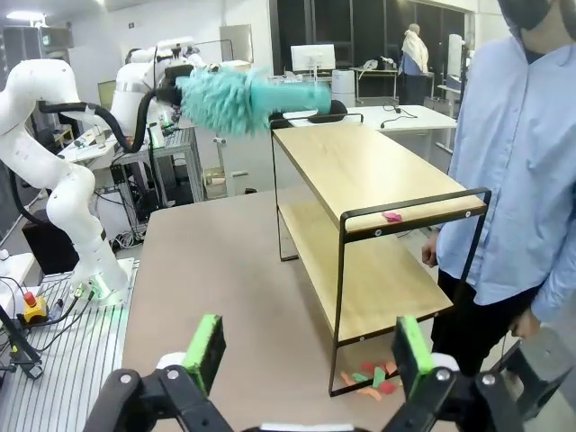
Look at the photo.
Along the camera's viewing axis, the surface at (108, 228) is 2.4 metres out.
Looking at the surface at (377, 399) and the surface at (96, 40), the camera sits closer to the surface at (377, 399).
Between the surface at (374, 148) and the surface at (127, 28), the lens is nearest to the surface at (374, 148).
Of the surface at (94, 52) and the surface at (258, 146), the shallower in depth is the surface at (258, 146).
